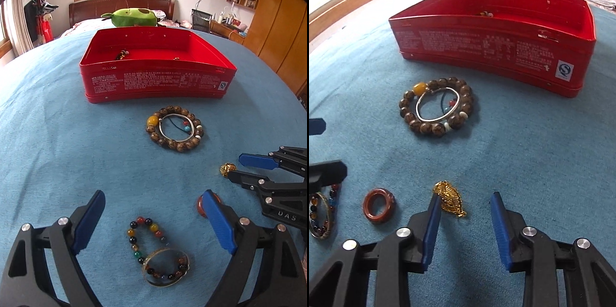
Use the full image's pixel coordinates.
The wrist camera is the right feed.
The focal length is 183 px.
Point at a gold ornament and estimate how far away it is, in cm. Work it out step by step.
Location: (451, 199)
Edge pixels: (439, 181), (460, 217)
Span in pixels = sqrt((460 - 439)^2 + (217 - 181)^2) = 42 px
True span: about 3.0 cm
Distance from the camera = focal length * true span / span in pixels = 183 * 3.0 / 42 = 13.1 cm
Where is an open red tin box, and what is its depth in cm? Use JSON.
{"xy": [495, 46], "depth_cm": 15.7}
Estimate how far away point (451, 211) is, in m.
0.123
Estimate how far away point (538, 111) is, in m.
0.156
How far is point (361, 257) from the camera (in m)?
0.062
